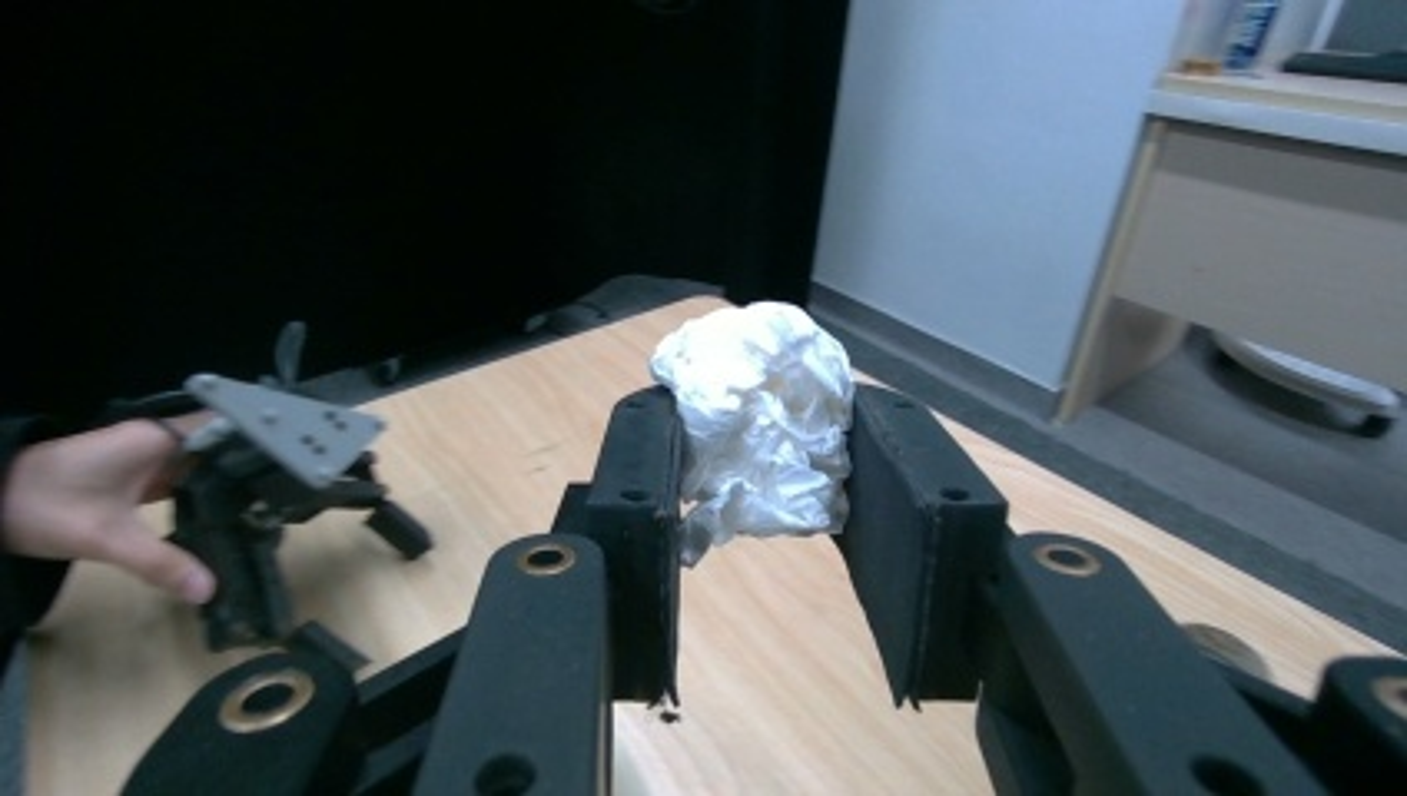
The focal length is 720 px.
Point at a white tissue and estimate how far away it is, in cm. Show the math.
Position in the image: (748, 366)
Opposite edges: (741, 309), (777, 531)
Size in pixels = sqrt((777 - 741)**2 + (531 - 309)**2) = 225 px
Real size ~ 3.2 cm
Distance from the camera = focal length * real size / size in pixels = 720 * 3.2 / 225 = 10.2 cm
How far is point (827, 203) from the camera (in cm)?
193.3
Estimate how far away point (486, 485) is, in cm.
51.9
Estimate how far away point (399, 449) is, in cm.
55.6
